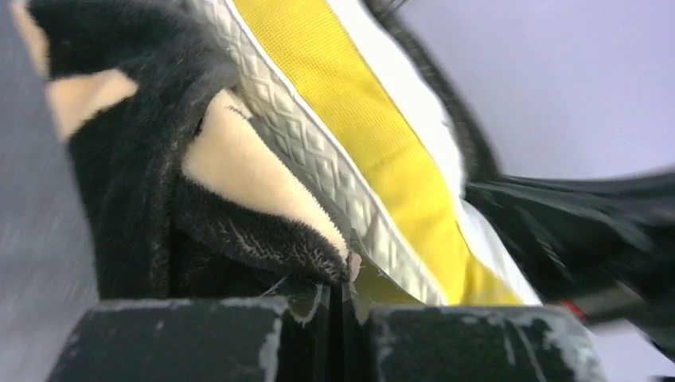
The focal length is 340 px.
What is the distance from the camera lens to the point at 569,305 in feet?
0.63

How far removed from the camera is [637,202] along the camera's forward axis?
16.9 cm

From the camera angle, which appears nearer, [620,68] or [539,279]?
[539,279]

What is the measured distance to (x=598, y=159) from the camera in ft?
2.03

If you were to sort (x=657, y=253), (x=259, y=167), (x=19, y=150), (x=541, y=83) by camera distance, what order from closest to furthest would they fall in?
(x=259, y=167) < (x=657, y=253) < (x=19, y=150) < (x=541, y=83)

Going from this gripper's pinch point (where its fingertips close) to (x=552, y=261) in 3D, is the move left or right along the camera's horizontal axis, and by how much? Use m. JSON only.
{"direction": "right", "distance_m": 0.122}

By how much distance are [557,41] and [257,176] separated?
0.72 m

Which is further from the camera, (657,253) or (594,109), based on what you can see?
(594,109)

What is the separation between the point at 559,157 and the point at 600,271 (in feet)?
1.87

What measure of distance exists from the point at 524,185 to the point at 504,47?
605 mm

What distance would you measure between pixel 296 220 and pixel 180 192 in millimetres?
44

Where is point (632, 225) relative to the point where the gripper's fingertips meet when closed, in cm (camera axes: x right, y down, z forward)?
(14.3, -0.2, 1.6)

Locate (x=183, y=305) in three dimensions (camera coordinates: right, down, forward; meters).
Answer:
(-0.015, 0.011, 0.033)

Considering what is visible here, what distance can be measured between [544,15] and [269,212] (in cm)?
73.6

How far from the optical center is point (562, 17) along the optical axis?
1.997 feet

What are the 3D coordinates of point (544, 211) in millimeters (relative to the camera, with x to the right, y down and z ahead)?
(113, 11, 191)

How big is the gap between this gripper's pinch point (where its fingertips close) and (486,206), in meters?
0.11

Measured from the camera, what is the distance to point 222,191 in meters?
0.11

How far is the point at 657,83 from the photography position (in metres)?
0.54

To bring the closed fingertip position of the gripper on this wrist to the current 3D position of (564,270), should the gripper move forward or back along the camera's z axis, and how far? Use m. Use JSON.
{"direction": "forward", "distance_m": 0.043}

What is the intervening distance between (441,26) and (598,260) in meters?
0.72

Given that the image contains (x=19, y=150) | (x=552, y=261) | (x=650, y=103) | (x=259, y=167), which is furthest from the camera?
(x=650, y=103)

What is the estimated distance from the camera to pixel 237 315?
0.03 metres

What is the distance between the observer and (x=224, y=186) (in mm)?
107

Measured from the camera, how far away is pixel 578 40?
60.0 centimetres

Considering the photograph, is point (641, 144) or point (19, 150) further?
point (641, 144)

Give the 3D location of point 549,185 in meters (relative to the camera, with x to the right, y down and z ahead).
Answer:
(0.120, -0.004, 0.198)
